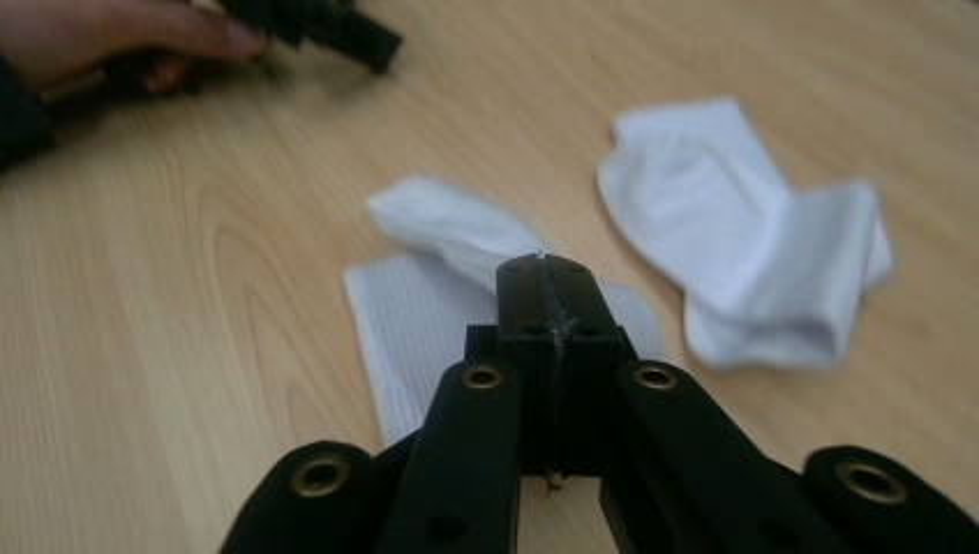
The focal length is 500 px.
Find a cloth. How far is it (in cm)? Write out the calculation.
Position in the image: (772, 252)
Edge pixels: (604, 161), (852, 313)
Span in the image = √((852 − 604)² + (313 − 161)²) = 291 px
True span ≈ 12.0 cm
Distance from the camera = focal length × true span / span in the image = 500 × 12.0 / 291 = 20.6 cm
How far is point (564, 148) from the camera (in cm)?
25.6
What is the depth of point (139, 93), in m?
0.277
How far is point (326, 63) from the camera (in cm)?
29.1
